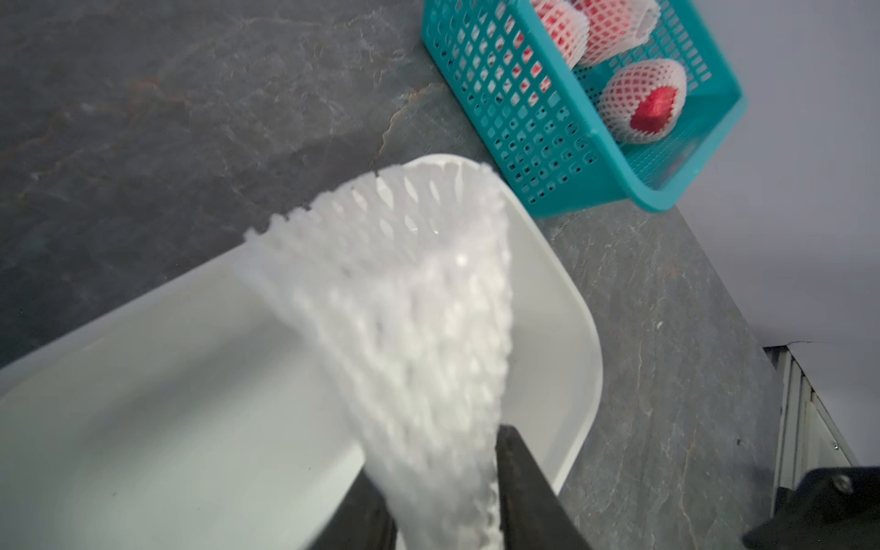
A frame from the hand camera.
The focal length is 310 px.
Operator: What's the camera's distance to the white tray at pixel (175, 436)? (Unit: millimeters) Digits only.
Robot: 137
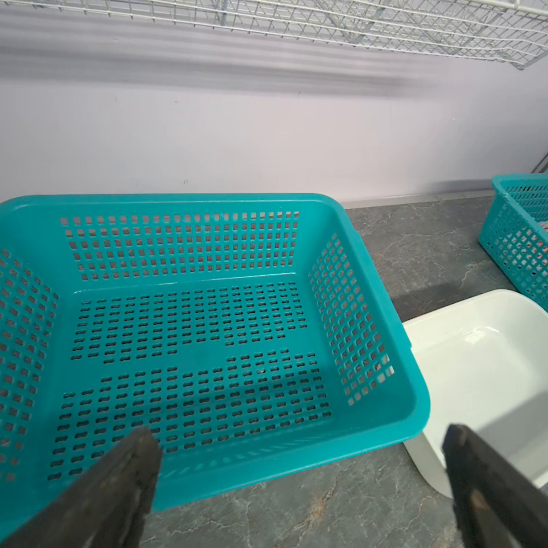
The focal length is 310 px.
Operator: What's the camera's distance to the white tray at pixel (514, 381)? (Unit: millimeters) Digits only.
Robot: 393
